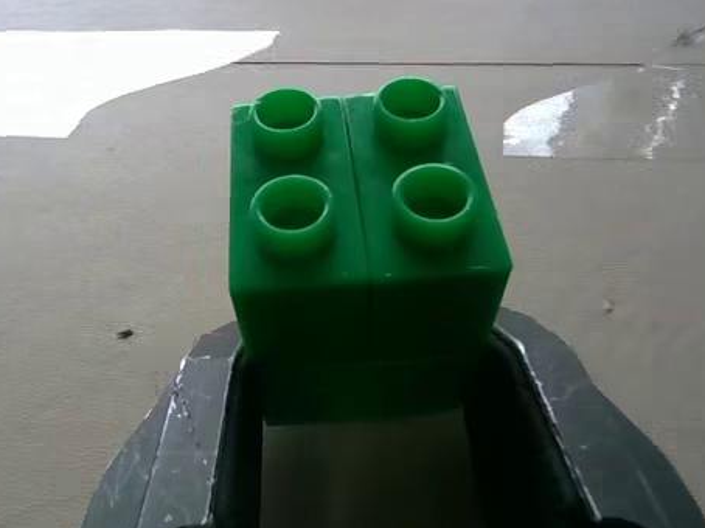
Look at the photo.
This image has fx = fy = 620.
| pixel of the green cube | <371, 227> |
